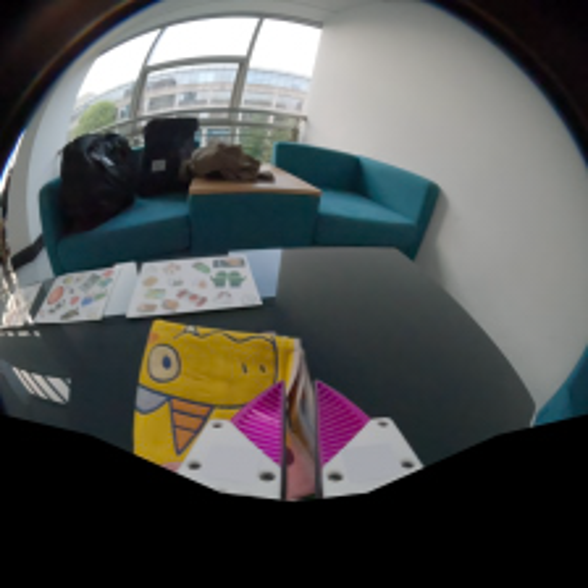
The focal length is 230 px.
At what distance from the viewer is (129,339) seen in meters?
0.243

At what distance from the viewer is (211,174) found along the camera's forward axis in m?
0.719

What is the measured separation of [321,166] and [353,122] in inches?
24.61

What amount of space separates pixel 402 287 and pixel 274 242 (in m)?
0.512

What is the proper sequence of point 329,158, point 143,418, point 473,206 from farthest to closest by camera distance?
point 329,158, point 473,206, point 143,418

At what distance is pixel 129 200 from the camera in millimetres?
743

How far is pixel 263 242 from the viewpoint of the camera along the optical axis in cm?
80.9

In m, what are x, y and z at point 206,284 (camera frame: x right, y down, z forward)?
(-0.145, -0.014, 0.358)

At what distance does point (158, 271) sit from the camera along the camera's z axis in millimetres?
365

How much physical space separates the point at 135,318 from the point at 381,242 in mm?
1021

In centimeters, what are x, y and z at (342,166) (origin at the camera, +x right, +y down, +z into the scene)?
(32.0, -84.4, 134.5)

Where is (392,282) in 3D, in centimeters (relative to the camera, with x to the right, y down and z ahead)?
(20.9, -2.4, 46.1)

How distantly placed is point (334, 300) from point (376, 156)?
1.390 metres

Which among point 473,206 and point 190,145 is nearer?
point 473,206

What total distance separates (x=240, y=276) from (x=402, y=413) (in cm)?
32.7

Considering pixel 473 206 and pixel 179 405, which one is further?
pixel 473 206

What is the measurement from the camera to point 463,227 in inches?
32.87

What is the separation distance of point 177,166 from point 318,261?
87.5cm

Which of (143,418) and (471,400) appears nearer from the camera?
(143,418)

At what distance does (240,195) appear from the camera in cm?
67.6

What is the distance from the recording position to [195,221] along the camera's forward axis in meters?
0.670

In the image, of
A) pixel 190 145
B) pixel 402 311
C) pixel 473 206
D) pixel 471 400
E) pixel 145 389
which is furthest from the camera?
pixel 190 145

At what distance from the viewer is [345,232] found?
91.1 centimetres
